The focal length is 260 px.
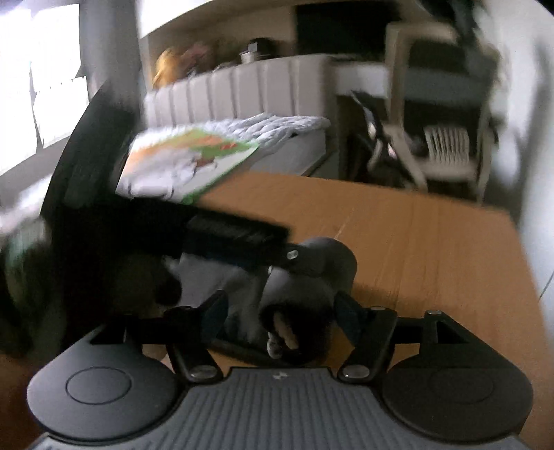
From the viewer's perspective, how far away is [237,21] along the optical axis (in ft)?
4.724

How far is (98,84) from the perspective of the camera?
1.689 metres

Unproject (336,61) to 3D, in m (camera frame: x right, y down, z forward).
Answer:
(0.288, -0.897, 1.088)

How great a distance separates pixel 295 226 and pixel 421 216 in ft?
0.587

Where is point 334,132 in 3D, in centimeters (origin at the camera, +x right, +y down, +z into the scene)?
(27.7, -53.9, 124.3)

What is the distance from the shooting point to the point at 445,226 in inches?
11.69

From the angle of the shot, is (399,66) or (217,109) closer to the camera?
(399,66)

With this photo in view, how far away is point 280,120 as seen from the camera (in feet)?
3.657

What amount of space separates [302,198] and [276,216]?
0.063m

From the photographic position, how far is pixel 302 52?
1329mm

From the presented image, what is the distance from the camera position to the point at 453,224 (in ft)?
0.981

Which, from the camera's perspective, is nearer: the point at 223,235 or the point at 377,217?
the point at 223,235

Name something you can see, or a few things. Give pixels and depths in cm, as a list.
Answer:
- garment (312, 273): 14.9 cm

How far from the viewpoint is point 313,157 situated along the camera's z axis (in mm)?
1060

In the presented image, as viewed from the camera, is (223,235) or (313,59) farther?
(313,59)

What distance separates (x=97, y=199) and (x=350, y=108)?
1.447 meters

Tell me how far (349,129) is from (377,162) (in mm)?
672

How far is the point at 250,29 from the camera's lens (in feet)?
4.752
